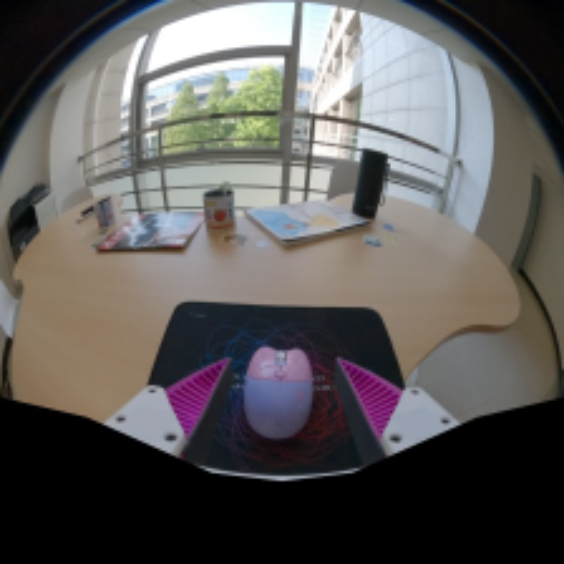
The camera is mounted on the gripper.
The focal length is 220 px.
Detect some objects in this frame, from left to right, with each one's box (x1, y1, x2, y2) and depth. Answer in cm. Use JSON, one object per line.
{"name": "tin can", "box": [93, 196, 116, 232], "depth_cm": 49.6}
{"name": "magazine", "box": [96, 212, 204, 252], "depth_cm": 47.2}
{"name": "black mouse pad", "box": [149, 302, 405, 476], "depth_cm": 25.9}
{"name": "tin can", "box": [204, 184, 234, 229], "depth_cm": 43.7}
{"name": "pink and purple computer mouse", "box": [244, 347, 312, 438], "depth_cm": 18.3}
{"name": "magazine", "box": [247, 201, 370, 247], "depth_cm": 51.2}
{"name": "gray chair", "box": [327, 159, 360, 199], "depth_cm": 120.3}
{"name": "black cylindrical speaker", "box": [352, 149, 388, 219], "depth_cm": 51.5}

